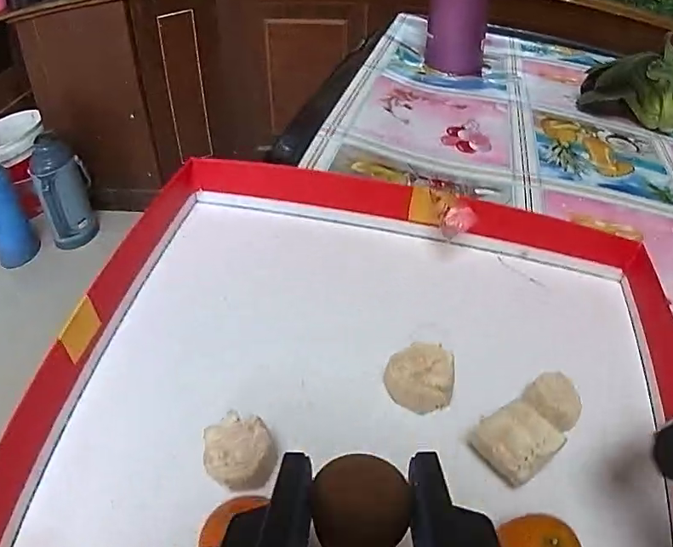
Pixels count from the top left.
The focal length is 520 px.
the point at 34,148 range from camera - 134 centimetres
camera depth of the red tray at 22,425 - 16 centimetres
distance from camera to the point at 182,25 - 128 centimetres
the brown round fruit at 360,508 camera range - 10 centimetres
depth separation the point at 662,418 to the point at 384,61 - 30 centimetres
more distant of the point at 499,9 / the point at 544,493 - the point at 499,9
the point at 21,384 range from camera - 113 centimetres
the red tray at 22,425 distance from the brown round fruit at 360,508 - 14 centimetres
